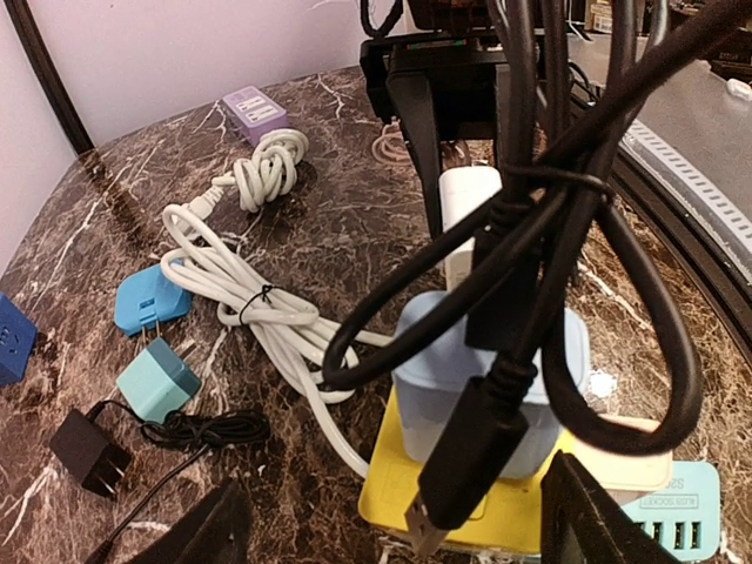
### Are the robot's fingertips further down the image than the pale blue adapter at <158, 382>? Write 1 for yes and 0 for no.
1

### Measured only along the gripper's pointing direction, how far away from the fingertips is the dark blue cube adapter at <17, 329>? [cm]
16.3 cm

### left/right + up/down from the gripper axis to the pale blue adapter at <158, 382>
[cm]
12.8 cm left; 5.4 cm down

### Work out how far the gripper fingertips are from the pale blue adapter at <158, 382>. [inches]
7.0 in

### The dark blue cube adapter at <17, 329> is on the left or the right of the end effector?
Left

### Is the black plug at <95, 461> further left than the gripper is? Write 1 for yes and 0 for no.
1

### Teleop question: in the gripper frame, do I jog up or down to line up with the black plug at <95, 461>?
Down

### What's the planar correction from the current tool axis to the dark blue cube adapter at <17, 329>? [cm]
31.9 cm left; 5.9 cm down

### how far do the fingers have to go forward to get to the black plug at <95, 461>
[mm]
62 mm

